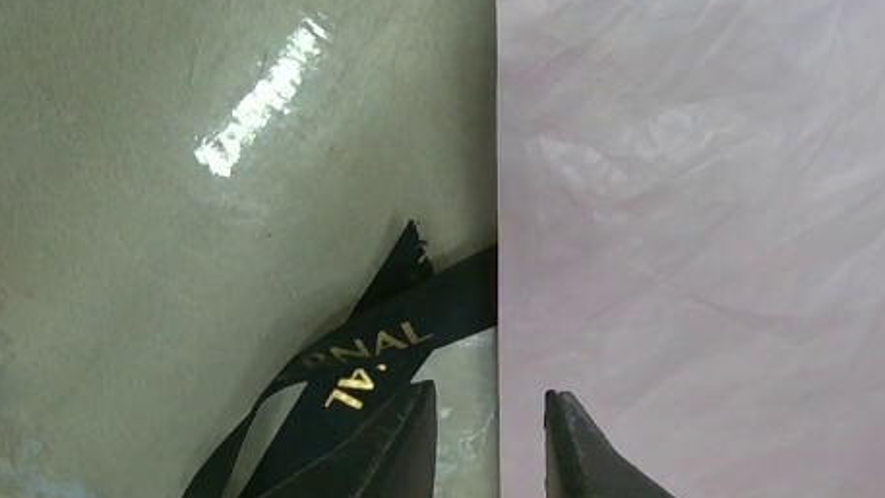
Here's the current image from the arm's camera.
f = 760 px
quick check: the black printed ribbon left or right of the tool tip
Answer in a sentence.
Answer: The answer is left.
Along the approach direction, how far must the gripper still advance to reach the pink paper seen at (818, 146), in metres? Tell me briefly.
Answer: About 0.071m along the axis.
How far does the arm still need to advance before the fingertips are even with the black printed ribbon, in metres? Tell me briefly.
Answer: Approximately 0.046m.
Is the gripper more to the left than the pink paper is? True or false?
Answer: true
